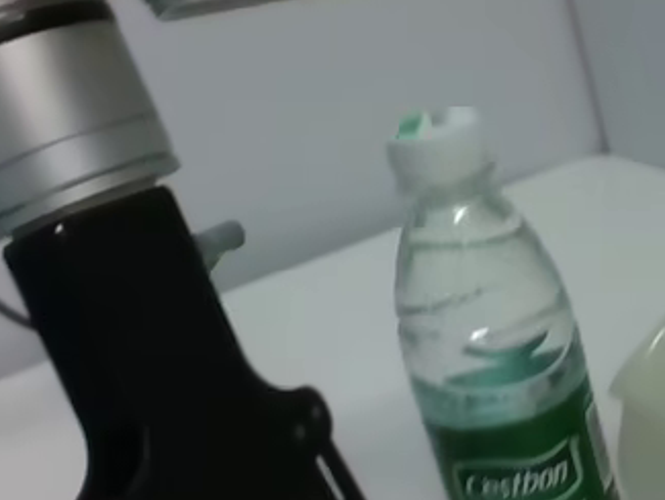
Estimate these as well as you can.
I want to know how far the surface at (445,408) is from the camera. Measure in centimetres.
39.8 cm

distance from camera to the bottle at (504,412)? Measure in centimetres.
39.0 cm

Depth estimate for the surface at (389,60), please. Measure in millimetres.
856 mm

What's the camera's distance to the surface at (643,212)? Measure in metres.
0.766 m

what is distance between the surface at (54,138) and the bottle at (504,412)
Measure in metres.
0.165 m

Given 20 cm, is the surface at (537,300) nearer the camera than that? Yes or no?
No

